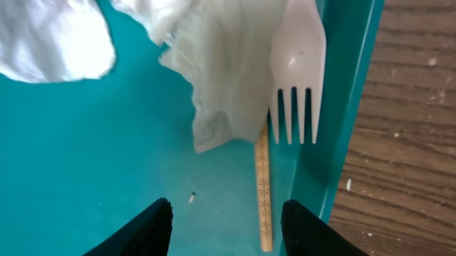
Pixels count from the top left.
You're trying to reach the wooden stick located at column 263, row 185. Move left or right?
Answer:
right
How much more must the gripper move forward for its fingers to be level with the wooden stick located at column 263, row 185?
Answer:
2.7 centimetres
